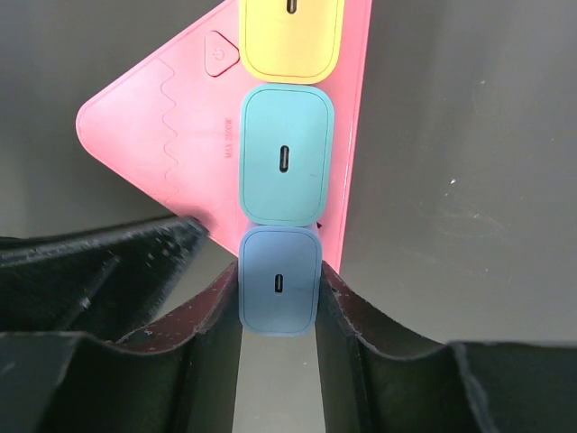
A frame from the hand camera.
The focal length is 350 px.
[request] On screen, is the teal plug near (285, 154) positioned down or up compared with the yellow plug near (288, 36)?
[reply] down
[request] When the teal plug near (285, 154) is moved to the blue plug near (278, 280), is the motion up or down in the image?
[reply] down
